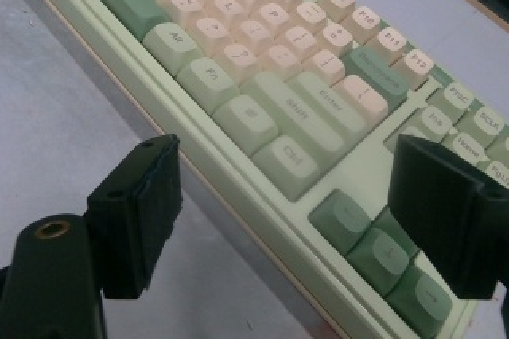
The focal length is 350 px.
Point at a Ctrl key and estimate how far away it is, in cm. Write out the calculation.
Pixel: (288, 163)
Opposite edges: (267, 145), (309, 187)
Apparent size = √((309 − 267)² + (187 − 145)²) = 59 px
True size ≈ 2.2 cm
Distance = focal length × true size / apparent size = 350 × 2.2 / 59 = 13.1 cm
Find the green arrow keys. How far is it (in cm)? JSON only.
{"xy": [379, 257], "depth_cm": 11.8}
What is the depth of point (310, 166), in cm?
13.1
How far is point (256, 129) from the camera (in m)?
0.132
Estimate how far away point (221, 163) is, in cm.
13.0
